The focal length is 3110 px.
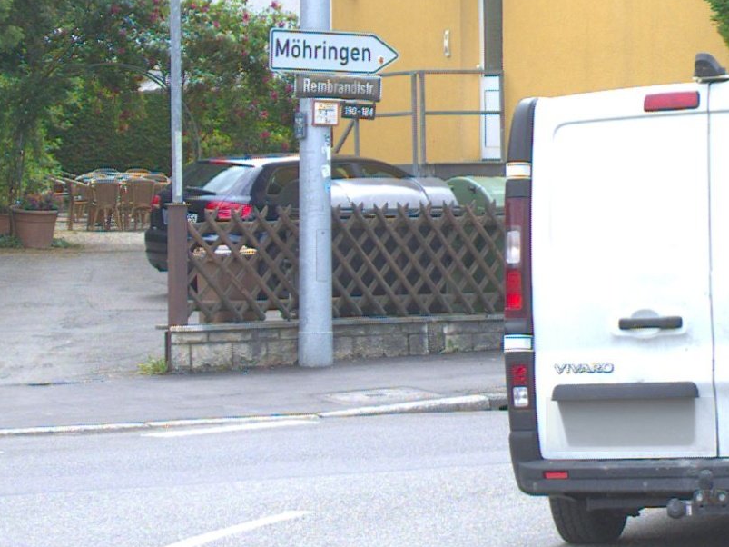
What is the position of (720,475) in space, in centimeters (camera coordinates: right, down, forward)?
(136, 77, 1195)

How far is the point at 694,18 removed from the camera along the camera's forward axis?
31.0 meters

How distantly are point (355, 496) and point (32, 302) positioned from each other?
1530cm

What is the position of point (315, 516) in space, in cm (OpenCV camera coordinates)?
(-23, 115, 1477)

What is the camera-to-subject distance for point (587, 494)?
1216 cm

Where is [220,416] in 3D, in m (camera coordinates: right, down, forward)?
(-0.99, 0.98, 21.48)

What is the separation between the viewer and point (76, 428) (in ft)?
68.4

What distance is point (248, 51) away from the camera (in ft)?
139

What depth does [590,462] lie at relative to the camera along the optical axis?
479 inches

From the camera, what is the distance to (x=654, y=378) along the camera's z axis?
12.1 metres

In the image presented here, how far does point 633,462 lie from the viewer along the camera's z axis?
39.7 feet

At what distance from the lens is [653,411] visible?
12.1 meters

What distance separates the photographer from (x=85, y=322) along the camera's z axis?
2896 cm
